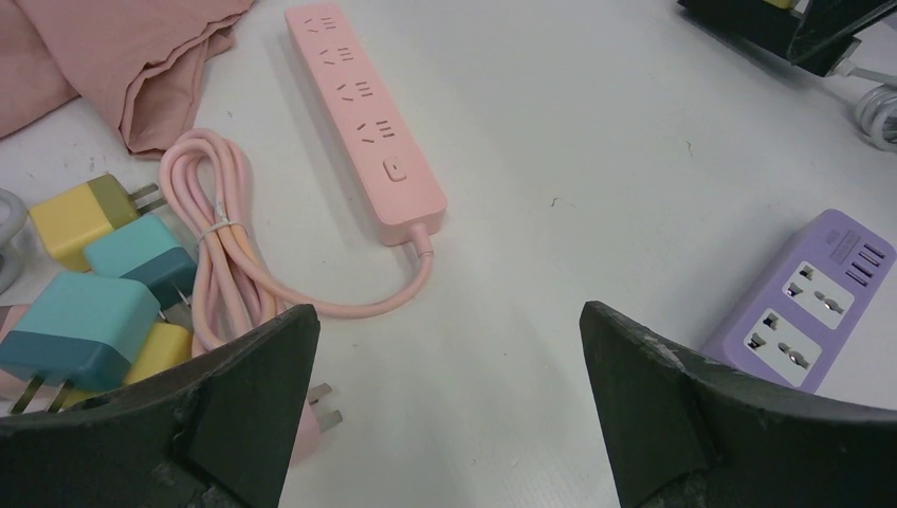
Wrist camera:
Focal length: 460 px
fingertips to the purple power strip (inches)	9.1
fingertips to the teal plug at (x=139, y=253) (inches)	7.4
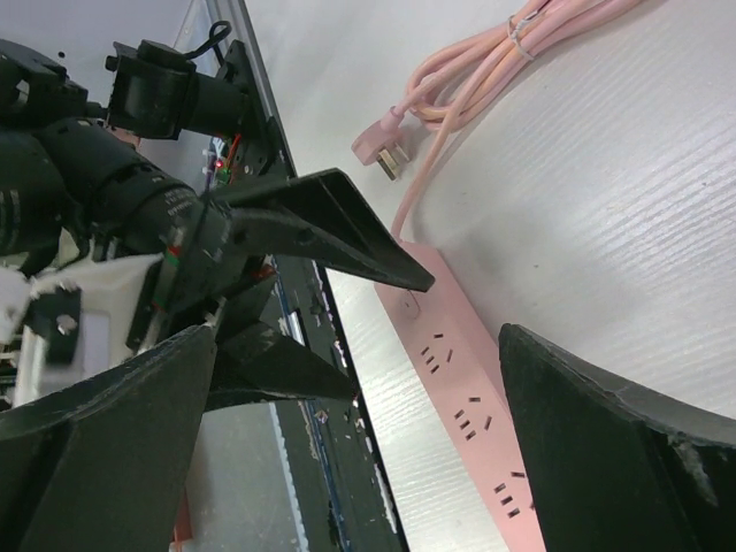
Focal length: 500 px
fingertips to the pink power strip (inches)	5.6
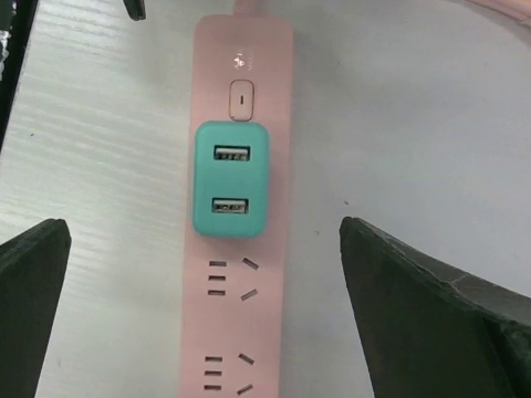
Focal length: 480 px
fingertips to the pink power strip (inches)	3.8
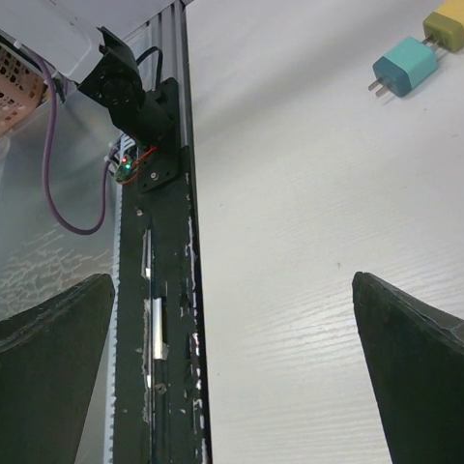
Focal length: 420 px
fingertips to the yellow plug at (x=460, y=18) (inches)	15.0
